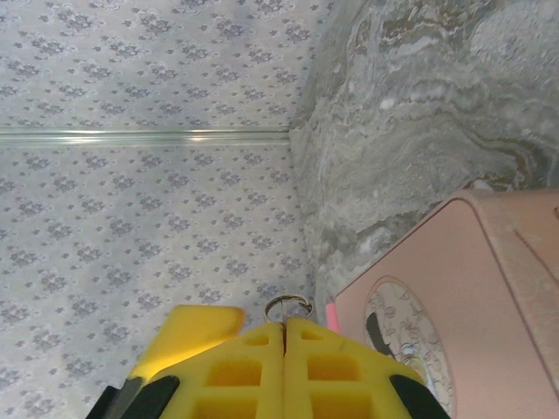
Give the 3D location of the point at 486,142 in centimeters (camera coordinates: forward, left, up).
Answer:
(26.5, -16.0, 5.2)

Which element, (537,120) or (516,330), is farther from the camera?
(537,120)

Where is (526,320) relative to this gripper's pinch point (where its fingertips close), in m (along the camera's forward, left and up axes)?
(0.052, -0.105, -0.013)

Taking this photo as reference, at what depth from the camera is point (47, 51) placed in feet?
1.965

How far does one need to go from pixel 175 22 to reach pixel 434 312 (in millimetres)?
602

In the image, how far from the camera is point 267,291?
761mm

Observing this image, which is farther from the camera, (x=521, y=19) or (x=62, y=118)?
(x=62, y=118)

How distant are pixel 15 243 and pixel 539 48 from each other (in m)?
0.893

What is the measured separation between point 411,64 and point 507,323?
28.5 centimetres

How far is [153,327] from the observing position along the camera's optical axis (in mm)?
695

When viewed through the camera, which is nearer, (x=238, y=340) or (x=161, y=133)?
(x=238, y=340)

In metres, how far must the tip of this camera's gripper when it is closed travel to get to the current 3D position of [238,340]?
0.019

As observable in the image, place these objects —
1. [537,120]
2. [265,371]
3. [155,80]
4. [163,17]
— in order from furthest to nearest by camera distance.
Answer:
1. [155,80]
2. [163,17]
3. [537,120]
4. [265,371]

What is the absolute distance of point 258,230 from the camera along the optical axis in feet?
2.666

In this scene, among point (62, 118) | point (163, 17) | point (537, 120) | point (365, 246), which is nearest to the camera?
point (537, 120)

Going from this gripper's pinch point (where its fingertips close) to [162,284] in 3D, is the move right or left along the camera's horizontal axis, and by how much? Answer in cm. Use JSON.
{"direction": "left", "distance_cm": 25.7}

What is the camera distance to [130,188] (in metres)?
0.798

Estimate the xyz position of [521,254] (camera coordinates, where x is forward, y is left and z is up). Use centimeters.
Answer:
(15.8, -11.2, -2.1)

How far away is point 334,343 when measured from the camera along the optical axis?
75 mm

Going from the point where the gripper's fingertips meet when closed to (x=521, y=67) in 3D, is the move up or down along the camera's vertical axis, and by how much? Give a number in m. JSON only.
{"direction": "up", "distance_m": 0.133}

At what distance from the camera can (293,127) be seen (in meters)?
0.814

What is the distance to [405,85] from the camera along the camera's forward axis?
36.4cm

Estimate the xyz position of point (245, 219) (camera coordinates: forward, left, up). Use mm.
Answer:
(817, 85, -25)

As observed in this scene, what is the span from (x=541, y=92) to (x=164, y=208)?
729 millimetres

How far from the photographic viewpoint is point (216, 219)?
2.642ft

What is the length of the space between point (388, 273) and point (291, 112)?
26.11 inches
